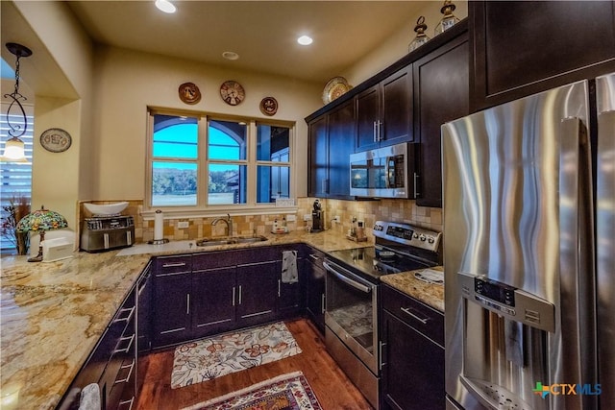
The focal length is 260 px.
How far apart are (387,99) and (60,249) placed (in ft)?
9.18

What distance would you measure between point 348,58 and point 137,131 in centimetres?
244

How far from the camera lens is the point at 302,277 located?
2.94 m

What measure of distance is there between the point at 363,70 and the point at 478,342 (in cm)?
285

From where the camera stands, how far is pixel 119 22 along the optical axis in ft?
7.54

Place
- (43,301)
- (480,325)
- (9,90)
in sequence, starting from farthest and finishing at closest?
(9,90), (43,301), (480,325)

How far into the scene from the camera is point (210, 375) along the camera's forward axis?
2074mm

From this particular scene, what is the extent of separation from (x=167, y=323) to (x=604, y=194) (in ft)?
9.53

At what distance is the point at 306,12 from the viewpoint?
7.17 feet

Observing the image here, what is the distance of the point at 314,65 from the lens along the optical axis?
10.3ft

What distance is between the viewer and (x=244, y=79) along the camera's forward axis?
3238mm

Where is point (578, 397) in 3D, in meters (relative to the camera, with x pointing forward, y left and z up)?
(0.72, -0.74, -0.53)

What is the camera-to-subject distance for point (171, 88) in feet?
9.57

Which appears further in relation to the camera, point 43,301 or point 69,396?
point 43,301

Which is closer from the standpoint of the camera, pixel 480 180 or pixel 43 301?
pixel 480 180

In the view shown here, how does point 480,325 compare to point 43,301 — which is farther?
point 43,301

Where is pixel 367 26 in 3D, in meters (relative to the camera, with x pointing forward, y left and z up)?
(2.39, -0.55, 1.63)

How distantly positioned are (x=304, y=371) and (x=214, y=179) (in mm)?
2310

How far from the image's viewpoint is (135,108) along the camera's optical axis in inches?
110

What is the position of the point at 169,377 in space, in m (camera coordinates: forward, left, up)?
(2.05, 1.08, -1.35)

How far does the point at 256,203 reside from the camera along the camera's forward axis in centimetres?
343

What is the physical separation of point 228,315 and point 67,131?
2183mm

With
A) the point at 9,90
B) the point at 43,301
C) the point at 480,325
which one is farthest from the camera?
the point at 9,90
